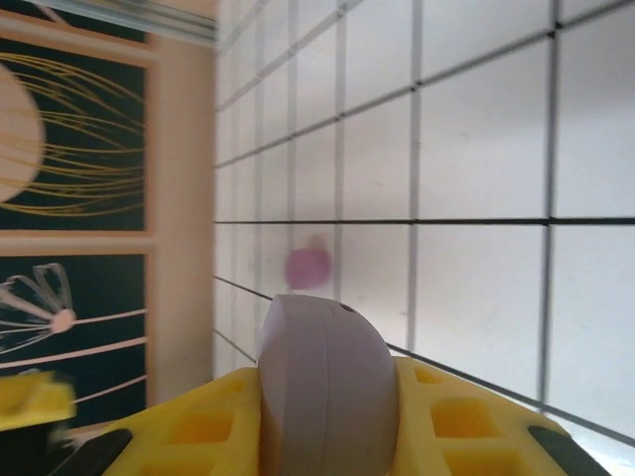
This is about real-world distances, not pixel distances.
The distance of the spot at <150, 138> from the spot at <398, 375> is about 30.3 inches.
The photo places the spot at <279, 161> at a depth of 19.3 inches.
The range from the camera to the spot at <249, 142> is 22.7 inches.
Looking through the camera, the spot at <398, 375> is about 3.2 inches away.
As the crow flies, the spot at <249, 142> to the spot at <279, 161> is 4.4 inches.
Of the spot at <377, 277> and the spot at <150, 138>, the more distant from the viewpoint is the spot at <150, 138>.
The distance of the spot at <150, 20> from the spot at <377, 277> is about 27.2 inches.
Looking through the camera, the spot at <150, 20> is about 28.3 inches away.
